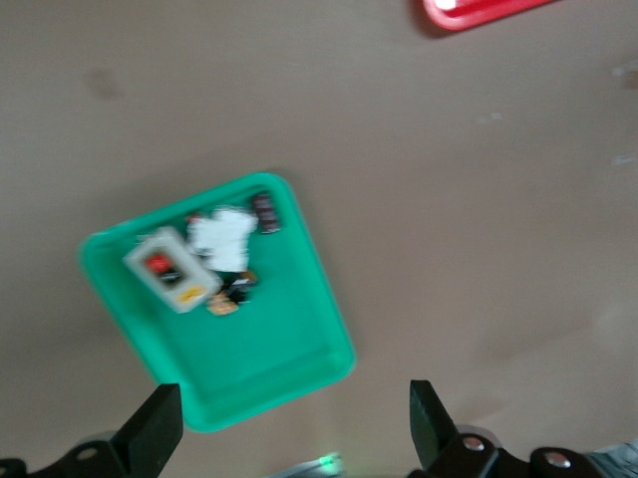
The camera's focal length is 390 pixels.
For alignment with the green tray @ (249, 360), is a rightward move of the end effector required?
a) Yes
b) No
b
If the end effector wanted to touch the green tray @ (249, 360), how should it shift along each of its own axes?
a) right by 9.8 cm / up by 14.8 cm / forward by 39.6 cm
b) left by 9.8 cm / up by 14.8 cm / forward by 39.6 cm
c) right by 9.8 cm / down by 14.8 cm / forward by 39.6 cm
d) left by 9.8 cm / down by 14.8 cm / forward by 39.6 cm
d
